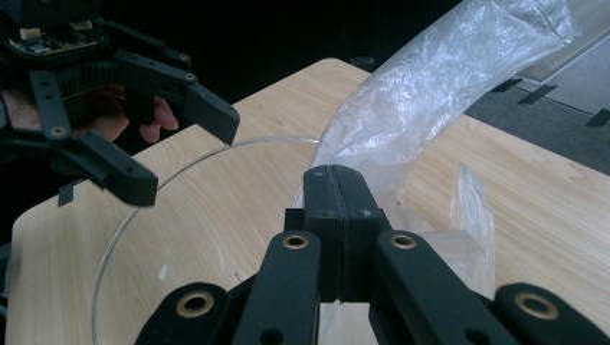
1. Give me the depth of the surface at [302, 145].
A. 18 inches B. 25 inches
A. 18 inches
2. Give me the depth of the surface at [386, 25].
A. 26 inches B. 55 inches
B. 55 inches
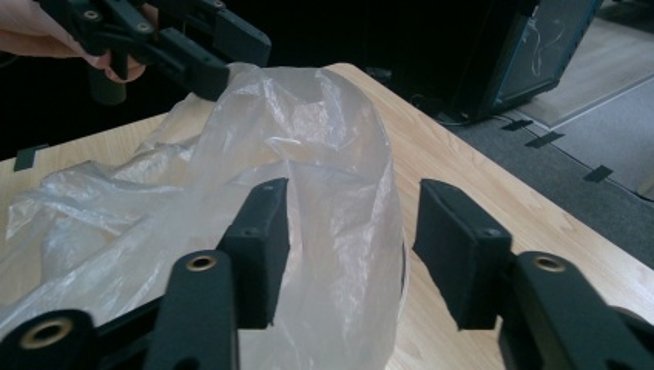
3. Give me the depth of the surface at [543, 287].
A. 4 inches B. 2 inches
B. 2 inches
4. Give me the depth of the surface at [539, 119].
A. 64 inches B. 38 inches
A. 64 inches
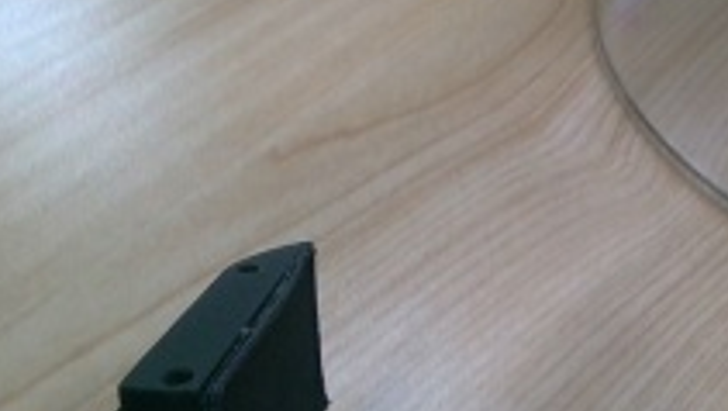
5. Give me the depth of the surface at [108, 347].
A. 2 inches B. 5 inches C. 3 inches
B. 5 inches
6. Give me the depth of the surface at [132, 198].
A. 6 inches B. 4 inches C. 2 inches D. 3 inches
A. 6 inches
